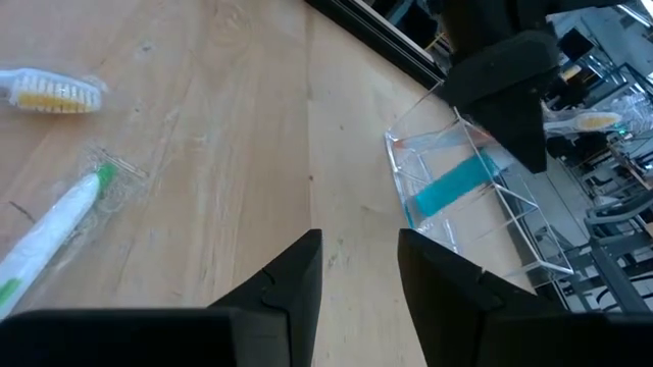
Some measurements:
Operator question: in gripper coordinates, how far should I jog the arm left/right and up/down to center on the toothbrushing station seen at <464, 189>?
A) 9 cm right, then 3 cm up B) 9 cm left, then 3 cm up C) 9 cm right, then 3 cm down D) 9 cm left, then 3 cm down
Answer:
C) 9 cm right, then 3 cm down
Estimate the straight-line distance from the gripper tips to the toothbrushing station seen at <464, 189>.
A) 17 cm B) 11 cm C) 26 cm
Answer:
A) 17 cm
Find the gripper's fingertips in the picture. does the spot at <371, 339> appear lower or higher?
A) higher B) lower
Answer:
B) lower
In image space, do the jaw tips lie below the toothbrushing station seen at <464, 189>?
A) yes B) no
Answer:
A) yes
